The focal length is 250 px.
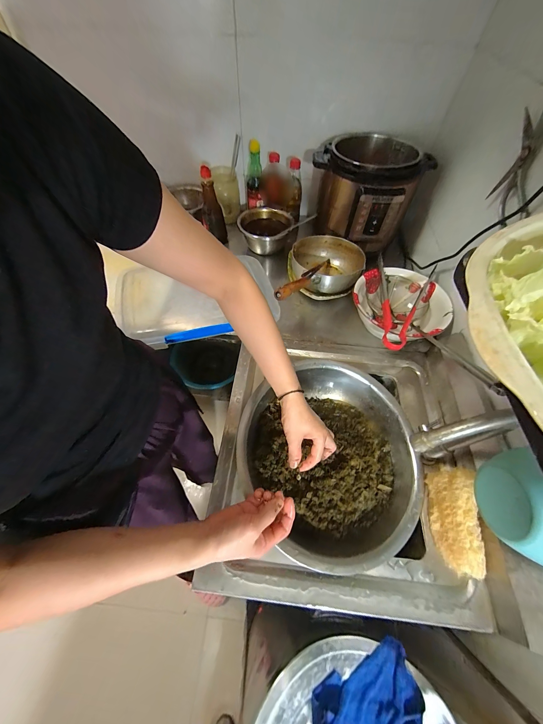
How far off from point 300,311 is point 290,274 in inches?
5.07

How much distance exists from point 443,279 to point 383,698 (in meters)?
0.789

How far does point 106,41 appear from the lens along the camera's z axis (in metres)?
0.629

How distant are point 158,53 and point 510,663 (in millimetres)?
1435

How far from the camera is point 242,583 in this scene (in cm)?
39.2

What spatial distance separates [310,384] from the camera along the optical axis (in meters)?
0.572

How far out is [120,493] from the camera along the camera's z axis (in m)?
0.387

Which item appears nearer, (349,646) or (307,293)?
(349,646)

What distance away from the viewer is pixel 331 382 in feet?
1.869

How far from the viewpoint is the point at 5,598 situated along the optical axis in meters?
0.234

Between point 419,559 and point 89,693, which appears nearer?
point 419,559

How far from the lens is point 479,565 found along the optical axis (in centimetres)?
37.8

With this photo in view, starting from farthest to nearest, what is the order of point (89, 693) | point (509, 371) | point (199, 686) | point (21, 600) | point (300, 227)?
1. point (89, 693)
2. point (199, 686)
3. point (300, 227)
4. point (21, 600)
5. point (509, 371)

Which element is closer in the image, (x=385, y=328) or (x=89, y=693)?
(x=385, y=328)

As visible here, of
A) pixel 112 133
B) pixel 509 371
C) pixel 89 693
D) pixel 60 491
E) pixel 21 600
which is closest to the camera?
pixel 509 371

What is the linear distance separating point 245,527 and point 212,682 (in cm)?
108.5

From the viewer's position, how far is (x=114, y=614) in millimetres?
1823

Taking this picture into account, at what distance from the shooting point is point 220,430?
1.313 metres

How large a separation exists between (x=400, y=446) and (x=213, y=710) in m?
1.090

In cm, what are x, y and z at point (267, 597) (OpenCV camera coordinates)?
(-0.6, 36.0, 38.4)

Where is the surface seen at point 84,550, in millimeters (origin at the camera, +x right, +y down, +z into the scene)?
(-207, 208, 278)

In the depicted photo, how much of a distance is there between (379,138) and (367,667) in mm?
1164

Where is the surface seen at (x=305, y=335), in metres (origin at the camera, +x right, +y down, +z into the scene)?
(0.089, -0.068, 0.644)
